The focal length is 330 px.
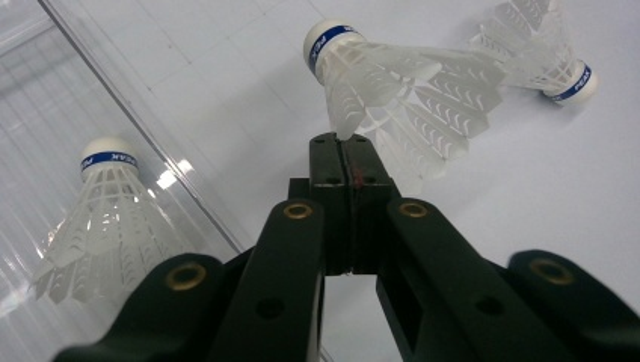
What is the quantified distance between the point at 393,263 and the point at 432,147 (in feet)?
0.268

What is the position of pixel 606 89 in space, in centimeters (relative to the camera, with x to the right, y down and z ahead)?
(20.2, -6.5, 23.0)

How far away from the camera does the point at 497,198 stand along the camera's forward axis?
20.8 centimetres

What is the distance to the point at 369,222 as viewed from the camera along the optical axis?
0.296 ft

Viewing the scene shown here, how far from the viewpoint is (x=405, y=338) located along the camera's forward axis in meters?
0.072

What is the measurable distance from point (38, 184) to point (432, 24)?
10.54 inches

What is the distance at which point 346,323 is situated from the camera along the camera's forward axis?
186 mm

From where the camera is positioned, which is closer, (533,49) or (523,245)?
(533,49)

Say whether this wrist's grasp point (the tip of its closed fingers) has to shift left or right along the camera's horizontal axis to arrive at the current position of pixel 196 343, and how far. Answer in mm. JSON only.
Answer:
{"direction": "left", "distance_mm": 24}

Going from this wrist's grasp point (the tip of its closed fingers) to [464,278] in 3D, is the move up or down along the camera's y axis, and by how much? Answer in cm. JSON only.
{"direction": "down", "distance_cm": 2.2}

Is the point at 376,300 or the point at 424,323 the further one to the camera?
the point at 376,300

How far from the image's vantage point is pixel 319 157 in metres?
0.106

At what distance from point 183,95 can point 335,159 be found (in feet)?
0.465

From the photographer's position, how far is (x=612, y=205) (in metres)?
0.214

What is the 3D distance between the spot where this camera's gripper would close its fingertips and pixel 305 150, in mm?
98

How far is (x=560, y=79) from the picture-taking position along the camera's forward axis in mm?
198

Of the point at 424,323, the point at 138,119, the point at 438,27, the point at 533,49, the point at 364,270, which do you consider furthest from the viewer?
the point at 438,27

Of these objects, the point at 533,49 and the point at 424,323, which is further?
the point at 533,49

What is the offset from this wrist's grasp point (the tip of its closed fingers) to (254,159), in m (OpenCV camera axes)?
(-0.045, -0.009, 0.092)

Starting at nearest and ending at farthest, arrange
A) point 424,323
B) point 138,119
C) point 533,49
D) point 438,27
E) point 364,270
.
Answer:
point 424,323 → point 364,270 → point 533,49 → point 138,119 → point 438,27

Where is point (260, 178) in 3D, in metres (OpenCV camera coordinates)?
(-0.036, -0.002, 0.198)

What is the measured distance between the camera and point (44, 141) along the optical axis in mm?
191

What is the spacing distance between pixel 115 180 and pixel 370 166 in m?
0.128

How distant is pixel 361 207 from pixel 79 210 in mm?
137

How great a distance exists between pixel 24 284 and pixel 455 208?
24.8cm

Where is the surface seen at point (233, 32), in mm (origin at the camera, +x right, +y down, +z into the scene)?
(-58, -98, 215)

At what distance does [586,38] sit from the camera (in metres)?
0.236
